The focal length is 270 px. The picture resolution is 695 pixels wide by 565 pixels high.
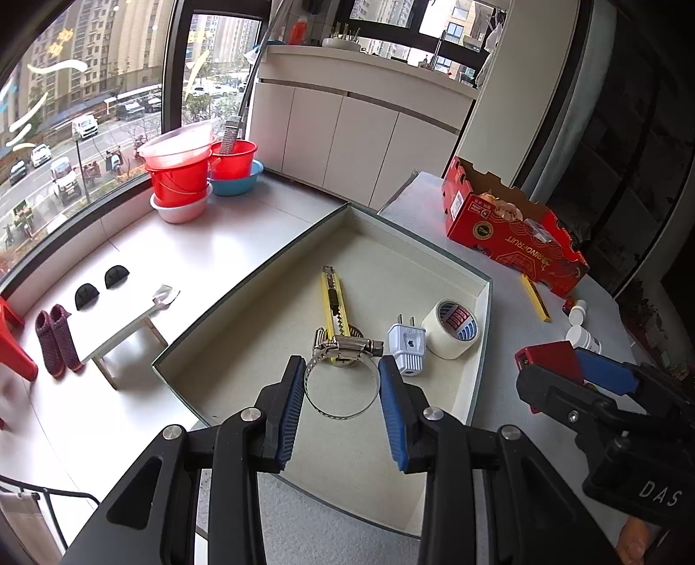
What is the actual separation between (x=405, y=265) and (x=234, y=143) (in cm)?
131.4

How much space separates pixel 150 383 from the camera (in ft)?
1.97

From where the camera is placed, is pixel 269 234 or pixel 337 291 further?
pixel 269 234

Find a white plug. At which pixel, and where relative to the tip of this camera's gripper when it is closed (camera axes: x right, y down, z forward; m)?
(407,348), offset (0.055, 0.007, 0.081)

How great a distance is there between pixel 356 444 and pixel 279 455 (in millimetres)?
120

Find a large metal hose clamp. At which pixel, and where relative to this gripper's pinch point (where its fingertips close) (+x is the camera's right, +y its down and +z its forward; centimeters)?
(342, 376), offset (0.1, 2.7, 6.9)

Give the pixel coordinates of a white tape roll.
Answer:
(452, 328)

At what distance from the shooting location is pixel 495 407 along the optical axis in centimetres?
21.1

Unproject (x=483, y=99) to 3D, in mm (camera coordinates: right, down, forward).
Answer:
(521, -724, 673)

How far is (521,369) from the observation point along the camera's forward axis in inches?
3.99

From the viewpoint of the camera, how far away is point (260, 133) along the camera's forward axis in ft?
4.29

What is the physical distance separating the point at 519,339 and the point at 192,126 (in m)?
1.36

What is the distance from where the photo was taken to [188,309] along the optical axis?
0.80 m

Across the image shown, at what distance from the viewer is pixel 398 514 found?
13.6 centimetres

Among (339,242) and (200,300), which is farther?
(200,300)

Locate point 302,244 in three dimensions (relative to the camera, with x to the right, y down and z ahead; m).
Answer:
(-0.039, -0.052, 0.262)

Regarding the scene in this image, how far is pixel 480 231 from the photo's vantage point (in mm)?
368

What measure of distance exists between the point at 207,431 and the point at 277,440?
1.01 inches

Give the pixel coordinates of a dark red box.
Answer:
[549, 360]

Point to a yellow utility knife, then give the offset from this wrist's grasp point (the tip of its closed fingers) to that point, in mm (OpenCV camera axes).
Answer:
(332,300), offset (-7, -32, 96)

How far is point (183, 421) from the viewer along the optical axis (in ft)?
1.86

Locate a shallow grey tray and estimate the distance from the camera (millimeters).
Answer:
(243, 295), 207 millimeters

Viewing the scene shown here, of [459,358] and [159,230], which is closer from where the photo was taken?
[459,358]
